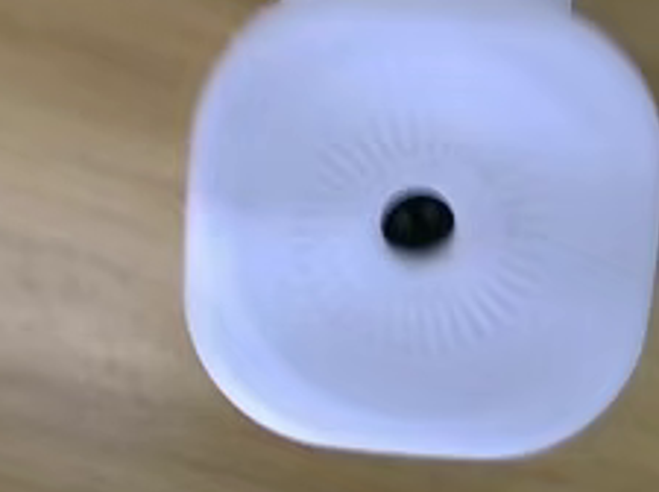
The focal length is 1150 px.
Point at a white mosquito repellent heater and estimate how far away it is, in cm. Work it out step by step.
Pixel: (426, 156)
Edges: (216, 73), (651, 104)
Size in pixels = sqrt((651 - 216)**2 + (104 - 73)**2) = 436 px
Real size ~ 4.2 cm
Distance = focal length * real size / size in pixels = 1150 * 4.2 / 436 = 11.1 cm
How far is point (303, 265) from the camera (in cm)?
11.2
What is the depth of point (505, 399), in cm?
11.1
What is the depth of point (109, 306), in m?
0.171
